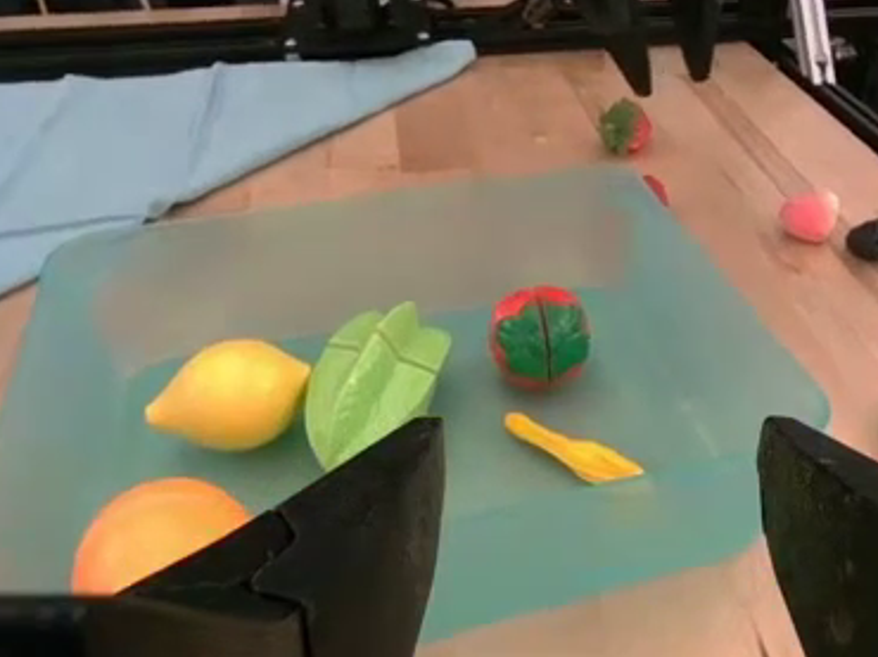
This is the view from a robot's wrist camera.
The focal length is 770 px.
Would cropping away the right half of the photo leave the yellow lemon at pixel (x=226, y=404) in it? Yes.
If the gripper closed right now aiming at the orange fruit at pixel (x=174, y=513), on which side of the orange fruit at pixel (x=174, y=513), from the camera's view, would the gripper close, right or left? Right.
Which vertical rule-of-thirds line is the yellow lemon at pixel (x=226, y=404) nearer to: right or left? Left.
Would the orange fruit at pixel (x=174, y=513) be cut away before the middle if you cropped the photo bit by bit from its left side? Yes.
